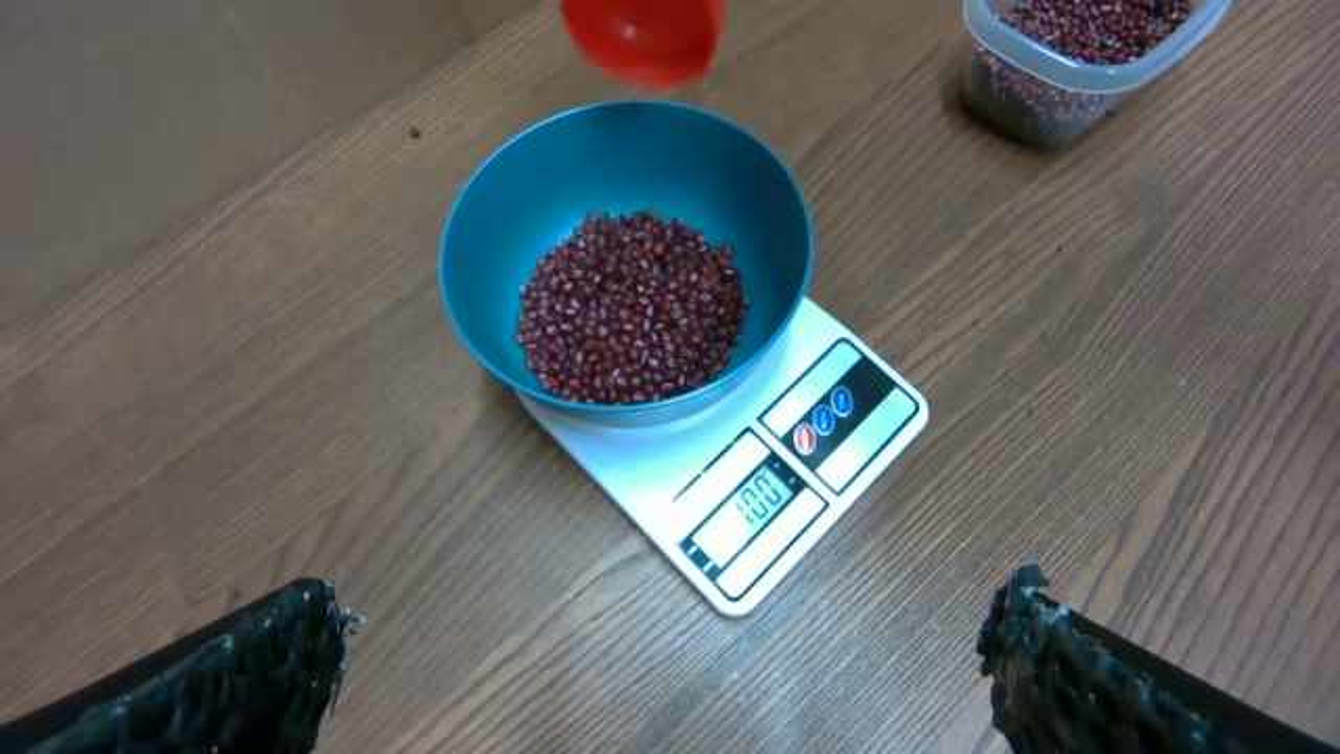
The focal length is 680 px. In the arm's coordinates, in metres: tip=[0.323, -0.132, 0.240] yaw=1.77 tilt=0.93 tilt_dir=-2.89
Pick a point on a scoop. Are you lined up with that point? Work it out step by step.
Scoop: at (643, 40)
Spot straight below the gripper: (704, 691)
Offset right in the image ≈ -0.020 m
Offset up in the image ≈ 0.239 m
Image right, in the arm's axes = (cos(yaw), sin(yaw)) = (cos(1.77), sin(1.77)) = (-0.198, 0.980)
Image up, in the arm's axes = (-sin(yaw), cos(yaw)) = (-0.980, -0.198)
Move = offset right × image right + offset up × image up = -0.020 × (-0.198, 0.980) + 0.239 × (-0.980, -0.198) = (-0.230, -0.067) m
New position = tip + move = (0.323, -0.132) + (-0.230, -0.067) = (0.093, -0.199) m
Length of the move = √((-0.230)² + (-0.067)²) = 0.240 m
Lined up (within 0.02 m)? 0.240 ≥ 0.02, so no
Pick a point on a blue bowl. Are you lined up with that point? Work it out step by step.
Blue bowl: at (616, 158)
Spot straight below the gripper: (704, 691)
Offset right in the image ≈ -0.043 m
Offset up in the image ≈ 0.253 m
Image right, in the arm's axes = (cos(yaw), sin(yaw)) = (cos(1.77), sin(1.77)) = (-0.198, 0.980)
Image up, in the arm's axes = (-sin(yaw), cos(yaw)) = (-0.980, -0.198)
Move = offset right × image right + offset up × image up = -0.043 × (-0.198, 0.980) + 0.253 × (-0.980, -0.198) = (-0.239, -0.092) m
New position = tip + move = (0.323, -0.132) + (-0.239, -0.092) = (0.084, -0.224) m
Length of the move = √((-0.239)² + (-0.092)²) = 0.256 m
Lined up (within 0.02 m)? 0.256 ≥ 0.02, so no
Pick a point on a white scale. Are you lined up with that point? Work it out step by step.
White scale: at (733, 480)
Spot straight below the gripper: (704, 691)
Offset right in the image ≈ 0.015 m
Offset up in the image ≈ 0.095 m
Image right, in the arm's axes = (cos(yaw), sin(yaw)) = (cos(1.77), sin(1.77)) = (-0.198, 0.980)
Image up, in the arm's axes = (-sin(yaw), cos(yaw)) = (-0.980, -0.198)
Move = offset right × image right + offset up × image up = 0.015 × (-0.198, 0.980) + 0.095 × (-0.980, -0.198) = (-0.096, -0.004) m
New position = tip + move = (0.323, -0.132) + (-0.096, -0.004) = (0.227, -0.136) m
Length of the move = √((-0.096)² + (-0.004)²) = 0.096 m
Lined up (within 0.02 m)? 0.096 ≥ 0.02, so no
